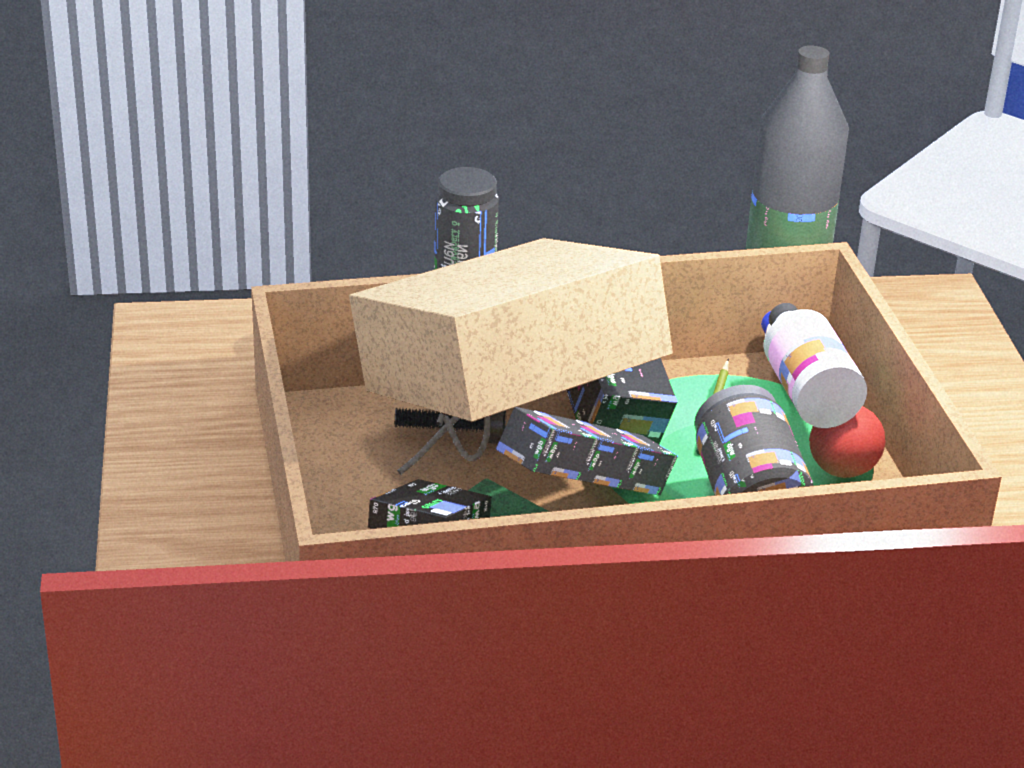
nearest to cam (pixel column 845, row 94|pixel column 590, row 420) ... pixel column 590, row 420
nearest to cam (pixel column 654, row 175|the bottle at column 813, row 366) ... bottle at column 813, row 366
nearest to cam (pixel column 722, row 339|pixel column 613, row 16) ... pixel column 722, row 339
nearest to cam (pixel column 346, row 338|pixel column 430, row 540) ... pixel column 430, row 540
est. distance the box at column 511, row 326 to the bottle at column 813, row 366 (m) ... 0.29
